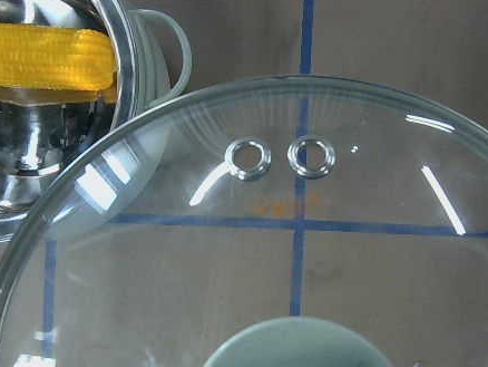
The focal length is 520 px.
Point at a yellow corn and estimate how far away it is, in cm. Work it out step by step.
Location: (28, 56)
Edge pixels: (3, 86), (7, 23)
Size in the image = √((7 - 3)² + (86 - 23)²) = 63 px
Real size ≈ 5.0 cm
Depth = focal length · real size / size in the image = 520 · 5.0 / 63 = 41.3 cm
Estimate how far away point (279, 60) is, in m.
0.494
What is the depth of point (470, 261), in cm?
48.7
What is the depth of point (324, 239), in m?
0.490
